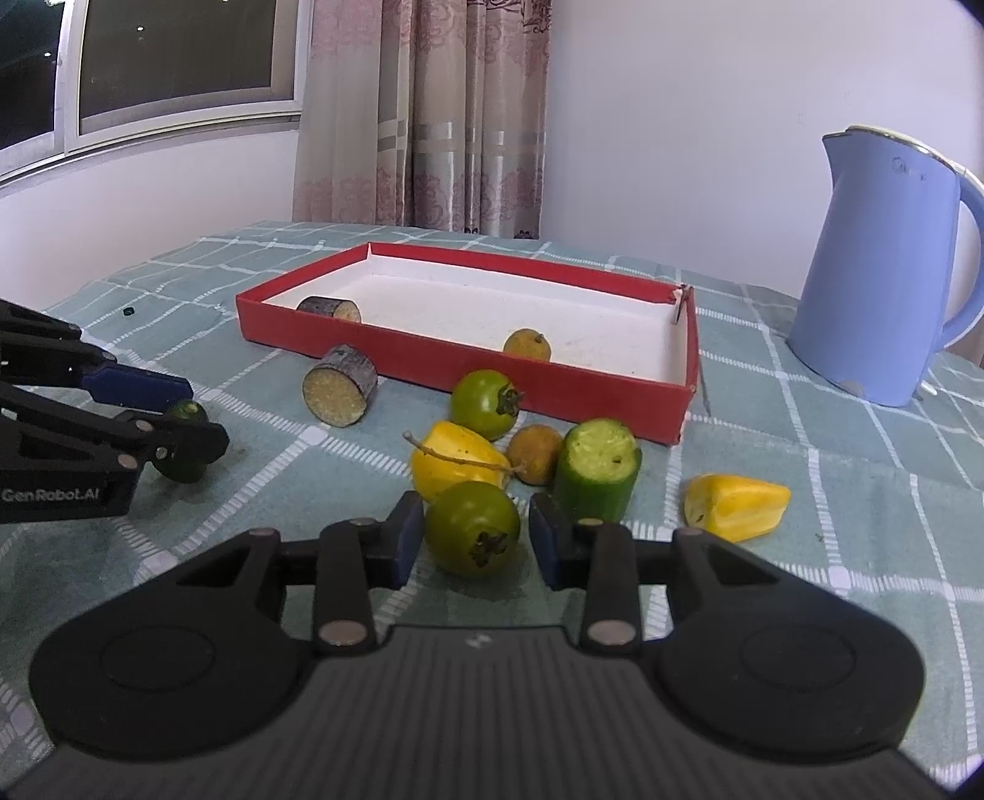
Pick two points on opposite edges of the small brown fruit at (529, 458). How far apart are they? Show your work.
True span ≈ 2.8 cm
Edge pixels: (523, 483), (540, 423)
Apparent span = √((540 − 523)² + (483 − 423)²) = 62 px
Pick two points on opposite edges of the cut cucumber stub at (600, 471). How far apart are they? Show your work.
True span ≈ 3.1 cm
Edge pixels: (557, 461), (636, 480)
Apparent span = √((636 − 557)² + (480 − 461)²) = 81 px
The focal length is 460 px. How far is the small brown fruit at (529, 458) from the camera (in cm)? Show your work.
Distance = focal length × true span / apparent span = 460 × 2.8 / 62 = 20.8 cm
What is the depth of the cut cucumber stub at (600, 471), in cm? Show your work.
Distance = focal length × true span / apparent span = 460 × 3.1 / 81 = 17.6 cm
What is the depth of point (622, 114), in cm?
103.3
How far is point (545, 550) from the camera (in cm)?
10.5
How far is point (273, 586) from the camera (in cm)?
7.4
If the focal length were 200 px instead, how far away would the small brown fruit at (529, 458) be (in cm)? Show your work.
Distance = focal length × true span / apparent span = 200 × 2.8 / 62 = 9.0 cm
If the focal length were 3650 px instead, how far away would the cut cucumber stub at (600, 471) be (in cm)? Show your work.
Distance = focal length × true span / apparent span = 3650 × 3.1 / 81 = 139.7 cm
